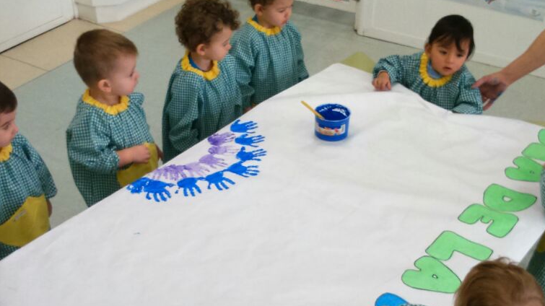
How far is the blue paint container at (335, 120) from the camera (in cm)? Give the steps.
Opposite edges: (332, 103), (332, 141)
Physical size ~ 11.6 cm
Apparent size = 141 - 103 = 38 px
Focal length ~ 680 px
Depth = focal length * physical size / apparent size = 680 * 11.6 / 38 = 207.6 cm
